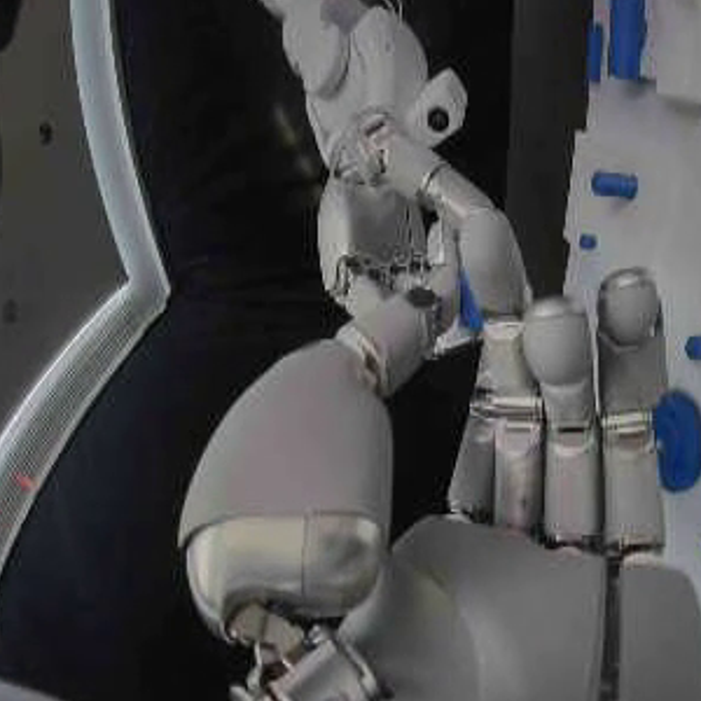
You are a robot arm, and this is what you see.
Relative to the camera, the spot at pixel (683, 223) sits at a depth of 4.8 inches.
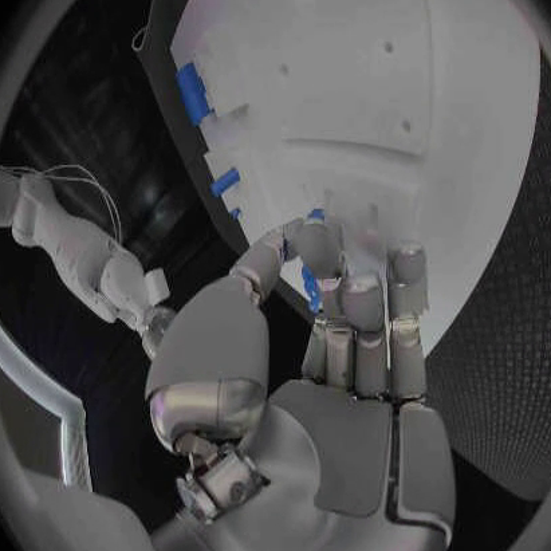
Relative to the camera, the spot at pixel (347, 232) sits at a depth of 5.3 inches.
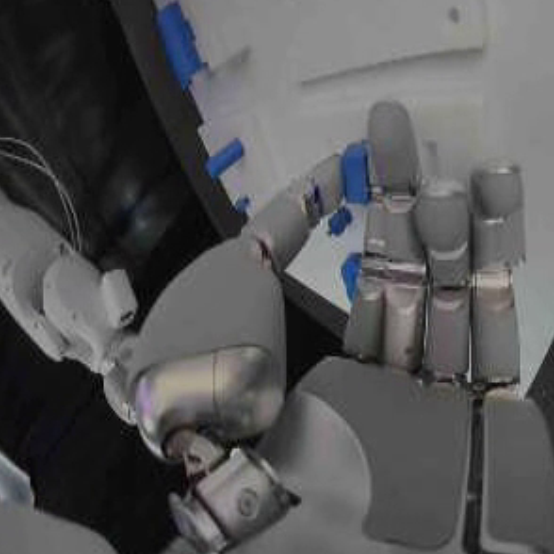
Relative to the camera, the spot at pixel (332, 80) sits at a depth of 4.7 inches.
